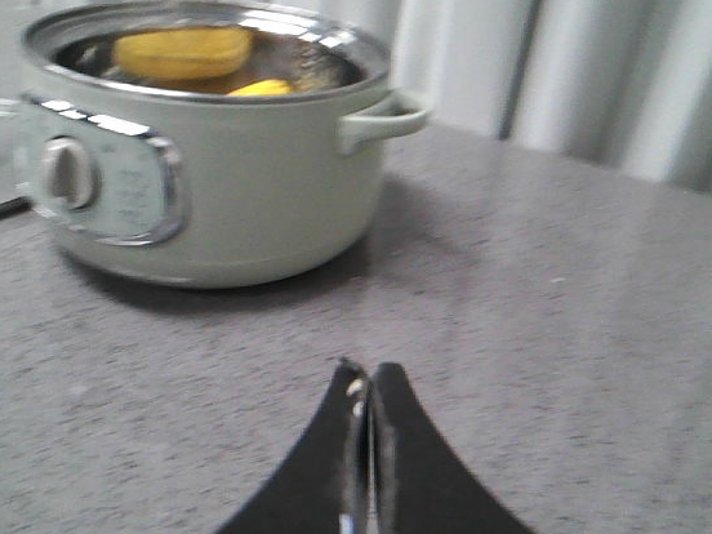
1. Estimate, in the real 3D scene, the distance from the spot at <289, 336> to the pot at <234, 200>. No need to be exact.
Looks like 9 centimeters.
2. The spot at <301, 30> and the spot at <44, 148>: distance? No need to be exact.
roughly 23 centimeters
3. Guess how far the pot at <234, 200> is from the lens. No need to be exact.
Depth: 35 centimeters.
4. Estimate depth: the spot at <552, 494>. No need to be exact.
I'd estimate 30 centimeters.
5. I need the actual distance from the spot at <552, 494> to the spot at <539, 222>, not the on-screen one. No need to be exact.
I'd say 28 centimeters.
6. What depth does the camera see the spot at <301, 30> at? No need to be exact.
Depth: 49 centimeters.
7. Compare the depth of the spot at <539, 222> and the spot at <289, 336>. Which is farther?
The spot at <539, 222>, it's more distant.
